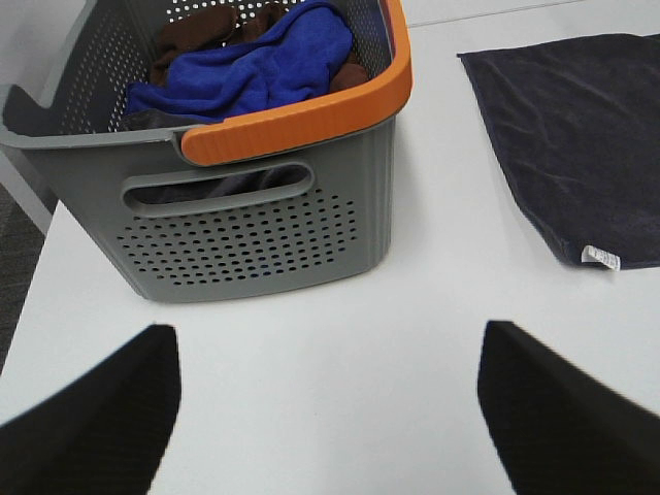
How far would the fingers have to move in a straight line to touch the blue cloth near [285, 67] in centimeters? No need to be exact. Return JSON.
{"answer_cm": 44}

For this image, determine the depth of the small white tag near [592, 255]. (in centimeters) No need to be exact. Return JSON.
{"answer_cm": 40}

How far do I need to slide sideways to line up with the small white tag near [592, 255] in centimeters? No need to be exact. Return JSON. Positive means right.
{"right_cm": 21}

